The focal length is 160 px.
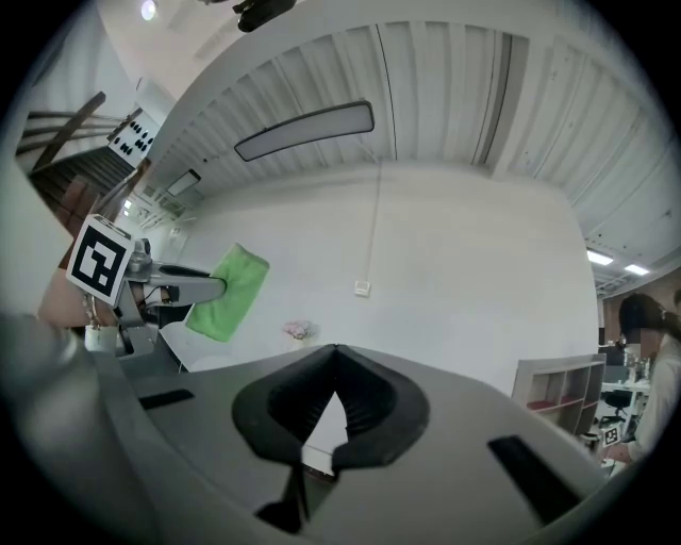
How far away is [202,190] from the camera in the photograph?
7.363ft

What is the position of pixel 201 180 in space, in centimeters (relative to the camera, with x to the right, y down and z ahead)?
(-225.8, -143.9, 200.2)

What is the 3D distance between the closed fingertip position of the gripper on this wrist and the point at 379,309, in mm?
868

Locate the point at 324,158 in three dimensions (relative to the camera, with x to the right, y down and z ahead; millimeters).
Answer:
(-142, -1130, 1480)

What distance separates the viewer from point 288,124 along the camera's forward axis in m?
0.859

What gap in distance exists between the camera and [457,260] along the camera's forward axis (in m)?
0.863

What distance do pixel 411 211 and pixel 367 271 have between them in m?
0.558

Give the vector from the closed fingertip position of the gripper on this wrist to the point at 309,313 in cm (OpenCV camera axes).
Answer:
(-18.2, 25.5, 92.6)

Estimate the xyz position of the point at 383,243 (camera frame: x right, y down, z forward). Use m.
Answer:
(0.309, -0.160, 1.053)

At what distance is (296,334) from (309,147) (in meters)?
1.667

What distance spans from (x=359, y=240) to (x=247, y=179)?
1942 millimetres

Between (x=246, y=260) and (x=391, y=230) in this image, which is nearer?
(x=246, y=260)

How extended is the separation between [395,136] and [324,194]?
816mm

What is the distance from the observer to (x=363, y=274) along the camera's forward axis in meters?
1.020

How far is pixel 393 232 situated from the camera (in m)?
1.059

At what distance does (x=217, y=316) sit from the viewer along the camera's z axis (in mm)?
198

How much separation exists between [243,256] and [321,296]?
2.802 ft

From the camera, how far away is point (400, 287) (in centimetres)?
92.0

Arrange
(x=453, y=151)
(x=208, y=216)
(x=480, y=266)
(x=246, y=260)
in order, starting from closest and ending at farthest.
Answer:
1. (x=246, y=260)
2. (x=480, y=266)
3. (x=453, y=151)
4. (x=208, y=216)

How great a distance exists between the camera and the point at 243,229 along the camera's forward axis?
5.260 ft

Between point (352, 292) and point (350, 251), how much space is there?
285 millimetres

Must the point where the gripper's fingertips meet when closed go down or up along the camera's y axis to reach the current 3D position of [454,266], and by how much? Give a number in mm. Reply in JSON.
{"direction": "up", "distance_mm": 55}

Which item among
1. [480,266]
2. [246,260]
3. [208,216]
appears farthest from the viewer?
[208,216]

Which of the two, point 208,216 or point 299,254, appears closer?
point 299,254

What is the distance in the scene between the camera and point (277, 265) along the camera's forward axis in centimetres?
126.1

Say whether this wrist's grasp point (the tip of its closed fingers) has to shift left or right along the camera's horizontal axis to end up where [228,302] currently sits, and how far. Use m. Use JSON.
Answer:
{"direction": "left", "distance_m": 0.158}

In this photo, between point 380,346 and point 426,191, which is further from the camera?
point 426,191
